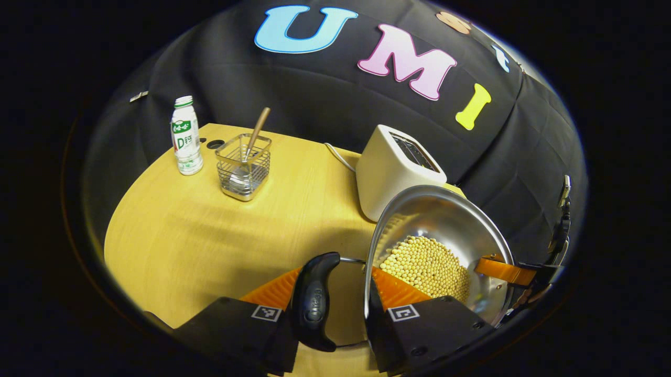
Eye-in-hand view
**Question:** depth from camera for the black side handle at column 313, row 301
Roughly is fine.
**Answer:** 8 cm.

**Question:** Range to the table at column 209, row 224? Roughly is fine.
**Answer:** 22 cm.

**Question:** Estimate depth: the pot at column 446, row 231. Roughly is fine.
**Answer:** 21 cm.

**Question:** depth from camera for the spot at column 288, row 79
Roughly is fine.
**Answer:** 43 cm.

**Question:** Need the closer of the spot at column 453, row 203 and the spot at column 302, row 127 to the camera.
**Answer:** The spot at column 453, row 203.

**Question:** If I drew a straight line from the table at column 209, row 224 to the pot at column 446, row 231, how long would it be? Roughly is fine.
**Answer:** 39 cm.

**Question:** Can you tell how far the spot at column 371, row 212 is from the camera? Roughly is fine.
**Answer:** 32 cm.

